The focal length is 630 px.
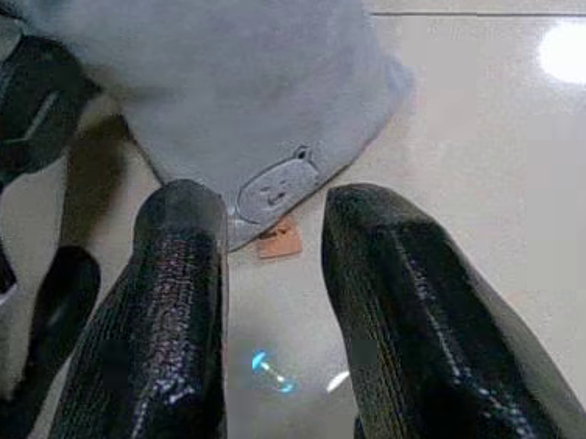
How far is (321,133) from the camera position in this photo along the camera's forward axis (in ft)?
1.719

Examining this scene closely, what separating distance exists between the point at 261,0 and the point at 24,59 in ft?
0.509

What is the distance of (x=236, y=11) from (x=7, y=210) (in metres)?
0.194

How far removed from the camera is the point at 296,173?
0.537 metres

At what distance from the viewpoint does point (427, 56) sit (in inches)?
24.91

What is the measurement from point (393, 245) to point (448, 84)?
1.912 feet

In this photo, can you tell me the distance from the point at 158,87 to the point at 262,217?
0.171m

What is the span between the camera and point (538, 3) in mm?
652

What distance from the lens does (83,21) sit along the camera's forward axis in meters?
0.346

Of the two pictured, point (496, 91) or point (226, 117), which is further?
point (496, 91)

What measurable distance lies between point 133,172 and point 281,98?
0.657 ft

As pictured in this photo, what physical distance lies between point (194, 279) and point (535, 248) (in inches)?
22.10

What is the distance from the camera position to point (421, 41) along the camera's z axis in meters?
0.638

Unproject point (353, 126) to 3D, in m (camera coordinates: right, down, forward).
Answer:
(0.050, -0.079, 0.540)

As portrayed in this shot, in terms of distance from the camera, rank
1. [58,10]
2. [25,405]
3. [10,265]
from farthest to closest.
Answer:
[25,405] > [10,265] > [58,10]

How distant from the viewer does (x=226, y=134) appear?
1.578 ft

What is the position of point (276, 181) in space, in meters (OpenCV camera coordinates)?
(-0.014, -0.032, 0.532)

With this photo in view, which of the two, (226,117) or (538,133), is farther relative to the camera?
(538,133)

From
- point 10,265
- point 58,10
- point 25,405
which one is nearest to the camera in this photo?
point 58,10

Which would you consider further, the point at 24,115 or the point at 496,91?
the point at 496,91

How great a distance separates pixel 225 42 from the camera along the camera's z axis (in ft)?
1.342

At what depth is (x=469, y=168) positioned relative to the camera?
60.4cm

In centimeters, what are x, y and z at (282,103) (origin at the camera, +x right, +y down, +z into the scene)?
(-0.8, -8.9, 48.2)
